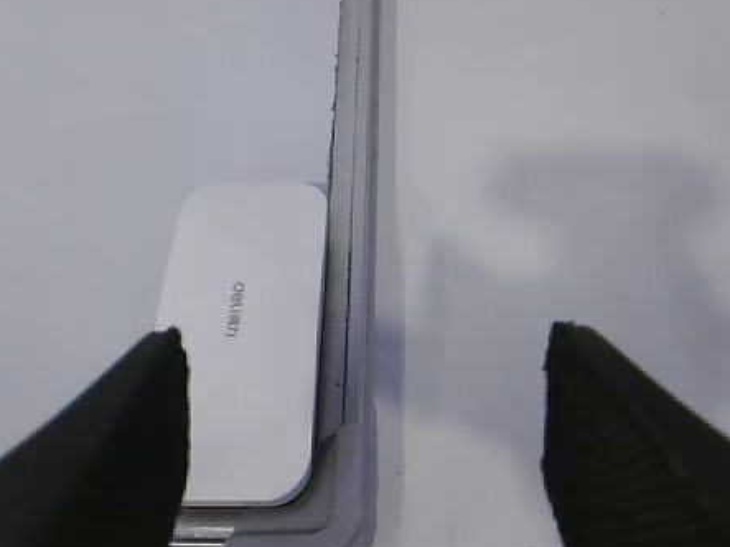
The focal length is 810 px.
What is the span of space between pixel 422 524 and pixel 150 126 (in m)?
0.231

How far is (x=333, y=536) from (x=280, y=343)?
69mm

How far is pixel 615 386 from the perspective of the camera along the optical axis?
99 mm

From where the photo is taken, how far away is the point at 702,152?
1.271 feet

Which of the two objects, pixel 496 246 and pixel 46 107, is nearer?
pixel 496 246

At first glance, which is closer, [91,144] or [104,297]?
[104,297]

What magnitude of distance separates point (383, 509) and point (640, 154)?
0.208m

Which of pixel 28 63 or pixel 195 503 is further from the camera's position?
pixel 28 63

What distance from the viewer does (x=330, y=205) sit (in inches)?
14.63

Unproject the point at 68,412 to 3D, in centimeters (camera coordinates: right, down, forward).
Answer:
(-3.4, 1.6, 9.4)

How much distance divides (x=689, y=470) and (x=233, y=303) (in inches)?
9.65

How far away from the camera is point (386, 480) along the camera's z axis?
0.320 meters

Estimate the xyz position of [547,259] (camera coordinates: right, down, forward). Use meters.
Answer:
(0.082, -0.006, 0.364)

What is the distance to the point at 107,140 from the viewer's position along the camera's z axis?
15.78 inches

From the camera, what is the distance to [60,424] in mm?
92

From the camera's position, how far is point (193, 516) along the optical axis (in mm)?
299

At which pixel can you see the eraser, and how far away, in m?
[248, 338], 0.305 m

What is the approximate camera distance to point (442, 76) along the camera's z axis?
0.423 m
